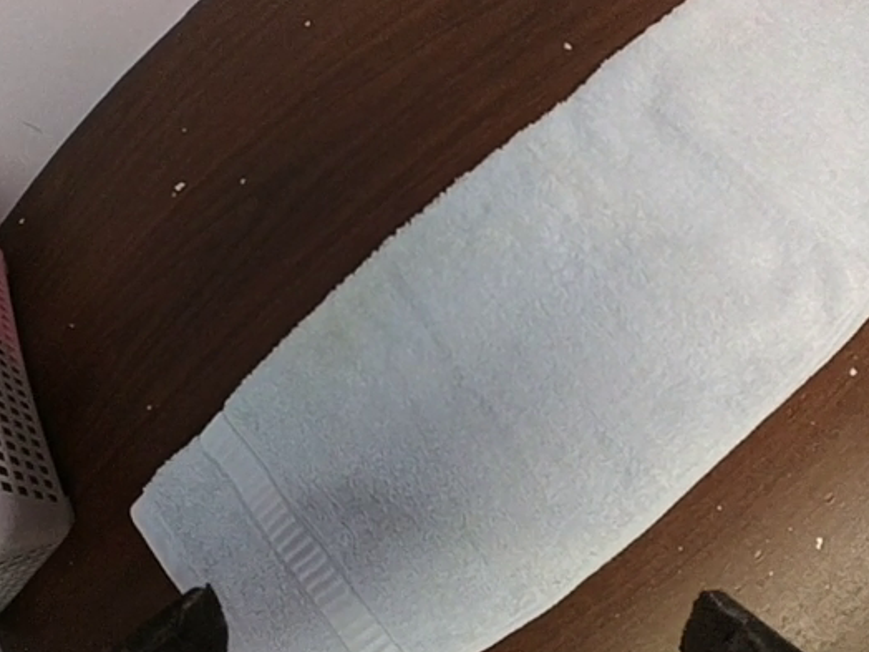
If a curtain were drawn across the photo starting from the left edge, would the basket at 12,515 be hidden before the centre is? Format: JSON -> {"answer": "yes"}
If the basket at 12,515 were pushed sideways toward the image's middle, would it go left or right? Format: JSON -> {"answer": "right"}
